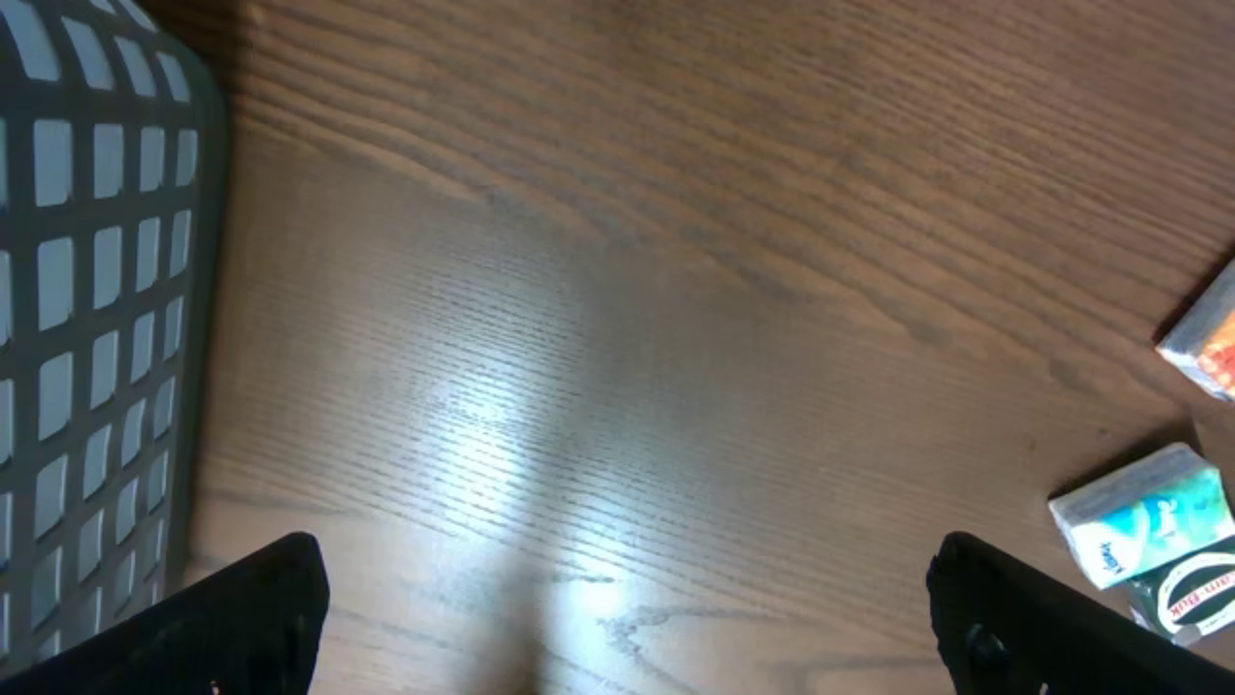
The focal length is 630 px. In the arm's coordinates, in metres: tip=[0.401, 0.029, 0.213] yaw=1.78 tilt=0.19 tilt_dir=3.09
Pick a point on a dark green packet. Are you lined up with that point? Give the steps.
Dark green packet: pixel (1181, 595)
Spot straight below the gripper: (596, 298)
Gap right in the image ≈ 0.326 m
Gap up in the image ≈ -0.162 m
Image right, in the arm's axes = (cos(yaw), sin(yaw)) = (cos(1.78), sin(1.78)) = (-0.208, 0.978)
Image up, in the arm's axes = (-sin(yaw), cos(yaw)) = (-0.978, -0.208)
Move = gap right × image right + gap up × image up = 0.326 × (-0.208, 0.978) + (-0.162) × (-0.978, -0.208) = (0.091, 0.353) m
New position = tip + move = (0.401, 0.029) + (0.091, 0.353) = (0.492, 0.382) m
Distance to move = √(0.091² + 0.353²) = 0.365 m
Lined up (within 0.02 m)? 0.365 ≥ 0.02, so no
